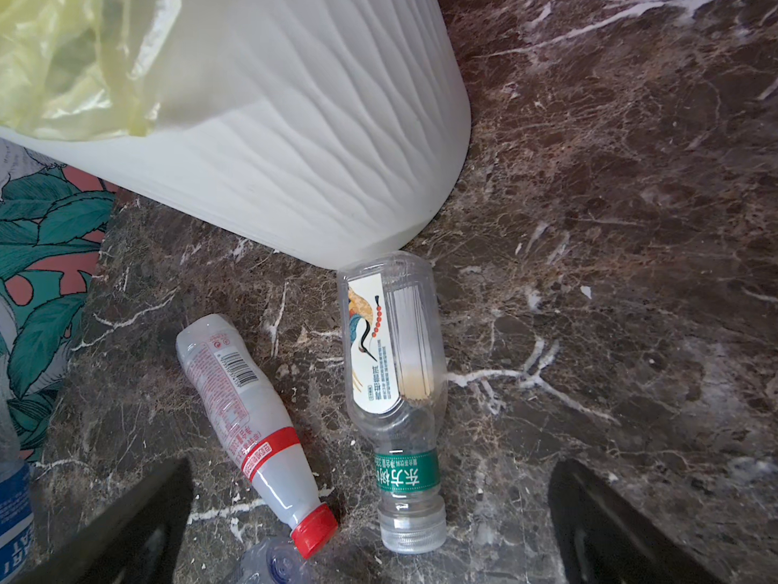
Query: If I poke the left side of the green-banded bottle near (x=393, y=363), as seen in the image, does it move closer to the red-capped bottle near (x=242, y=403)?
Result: No
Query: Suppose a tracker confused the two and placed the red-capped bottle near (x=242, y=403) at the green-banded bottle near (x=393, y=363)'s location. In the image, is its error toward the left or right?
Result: Right
